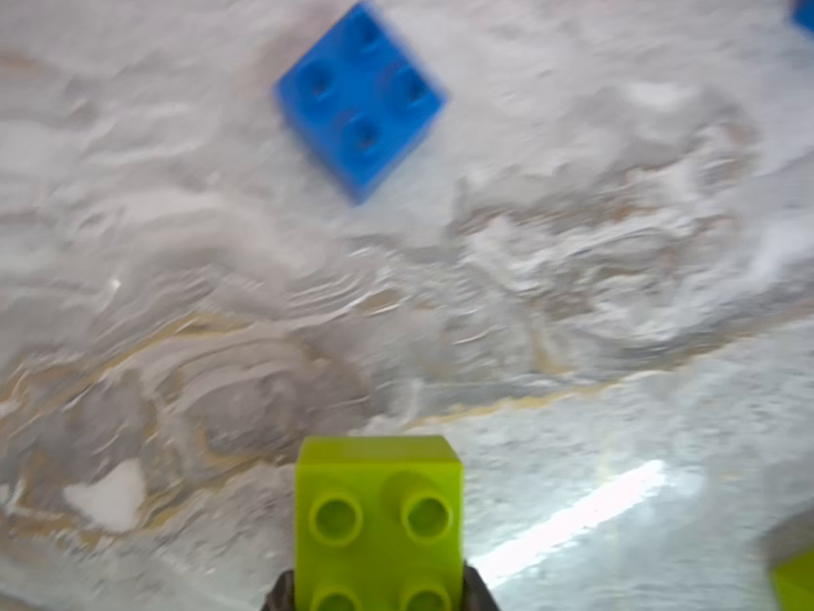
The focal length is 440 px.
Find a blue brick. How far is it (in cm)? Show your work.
Position in the image: (360, 103)
Edge pixels: (313, 46), (407, 154)
Apparent size = √((407 - 313)² + (154 - 46)²) = 143 px
Real size ≈ 3.5 cm
Depth = focal length · real size / apparent size = 440 · 3.5 / 143 = 10.8 cm
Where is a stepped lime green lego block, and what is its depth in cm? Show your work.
Position in the image: (378, 585)
Edge pixels: (295, 588), (461, 588)
Apparent size = 461 - 295 = 166 px
Real size ≈ 3.1 cm
Depth = focal length · real size / apparent size = 440 · 3.1 / 166 = 8.2 cm
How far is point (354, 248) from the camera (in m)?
0.131
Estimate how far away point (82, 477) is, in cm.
12.5
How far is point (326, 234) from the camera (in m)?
0.130
